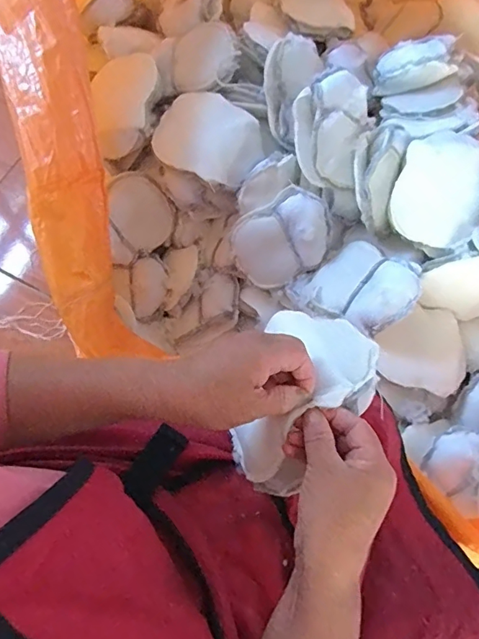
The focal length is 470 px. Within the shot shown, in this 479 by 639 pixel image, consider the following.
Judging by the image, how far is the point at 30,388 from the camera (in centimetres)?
34.1

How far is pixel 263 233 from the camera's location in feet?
2.594

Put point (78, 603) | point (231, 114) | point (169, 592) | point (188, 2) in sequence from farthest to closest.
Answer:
point (188, 2) > point (231, 114) > point (169, 592) > point (78, 603)

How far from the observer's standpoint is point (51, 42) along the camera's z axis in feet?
2.028

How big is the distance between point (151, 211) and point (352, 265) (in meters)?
0.366

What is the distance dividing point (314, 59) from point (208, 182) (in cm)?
27.1

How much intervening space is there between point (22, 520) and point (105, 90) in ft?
2.654

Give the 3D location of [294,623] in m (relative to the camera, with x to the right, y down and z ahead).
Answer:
(0.038, 0.212, 0.326)

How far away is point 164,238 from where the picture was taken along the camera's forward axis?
0.889 metres

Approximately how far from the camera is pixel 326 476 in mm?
339

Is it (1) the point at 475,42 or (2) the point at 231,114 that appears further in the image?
(1) the point at 475,42

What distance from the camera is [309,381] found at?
0.387 meters

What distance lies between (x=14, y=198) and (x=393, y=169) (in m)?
0.862

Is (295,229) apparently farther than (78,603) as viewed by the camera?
Yes

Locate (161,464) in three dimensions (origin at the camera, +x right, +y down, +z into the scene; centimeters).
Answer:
(-7.4, 13.7, 44.1)

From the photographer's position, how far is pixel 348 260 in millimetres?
769

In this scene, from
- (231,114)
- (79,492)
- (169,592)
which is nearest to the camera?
(79,492)

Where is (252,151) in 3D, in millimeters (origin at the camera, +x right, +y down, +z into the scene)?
(20, -277, 786)

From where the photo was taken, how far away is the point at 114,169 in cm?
84.5

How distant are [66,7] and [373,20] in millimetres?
763

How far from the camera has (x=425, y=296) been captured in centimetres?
75.4

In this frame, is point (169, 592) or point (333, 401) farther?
point (333, 401)

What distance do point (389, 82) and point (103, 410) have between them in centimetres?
79.5
